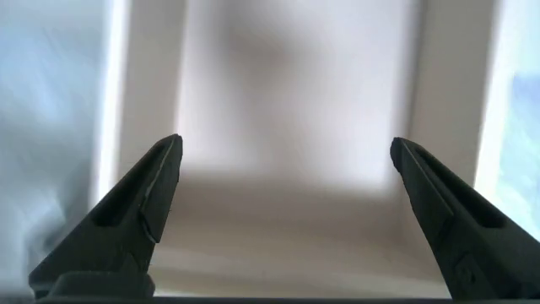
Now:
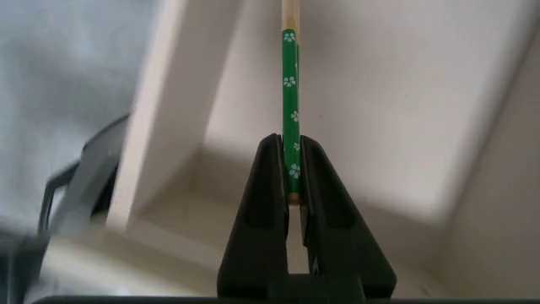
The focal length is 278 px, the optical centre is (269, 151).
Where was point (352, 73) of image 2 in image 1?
[287, 83]
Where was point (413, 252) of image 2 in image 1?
[374, 224]
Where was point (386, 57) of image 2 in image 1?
[312, 64]
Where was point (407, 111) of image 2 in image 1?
[340, 105]
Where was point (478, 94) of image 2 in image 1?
[393, 80]
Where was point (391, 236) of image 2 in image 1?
[352, 215]
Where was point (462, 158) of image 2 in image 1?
[393, 134]
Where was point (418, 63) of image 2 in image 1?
[338, 65]
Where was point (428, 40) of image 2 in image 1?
[342, 45]
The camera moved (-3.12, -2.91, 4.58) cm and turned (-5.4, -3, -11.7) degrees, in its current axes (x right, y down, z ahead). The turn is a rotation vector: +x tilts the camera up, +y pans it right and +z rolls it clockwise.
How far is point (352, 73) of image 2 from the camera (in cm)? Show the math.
Match in image 1: (287, 83)
Lens distortion: small
Without the rotation = (287, 83) rotated by (5.4, 3, 11.7) degrees = (319, 61)
Shift in x = 319 - 352 = -33 px
Pixels from centre = 319 - 269 = 50 px
Depth = (focal length × move right - pixels from centre × move ahead) / shift = (278 × (-3.12) - 50 × 4.58) / (-33) = (-867.36 - 229) / (-33) = -1096.36 / (-33) = 33.2 cm
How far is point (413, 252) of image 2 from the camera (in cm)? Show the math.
Match in image 1: (374, 224)
Lens distortion: small
Without the rotation = (374, 224) rotated by (5.4, 3, 11.7) degrees = (374, 219)
Shift in x = 374 - 413 = -39 px
Pixels from centre = 374 - 269 = 105 px
Depth = (focal length × move right - pixels from centre × move ahead) / shift = (278 × (-3.12) - 105 × 4.58) / (-39) = (-867.36 - 480.9) / (-39) = -1348.26 / (-39) = 34.6 cm
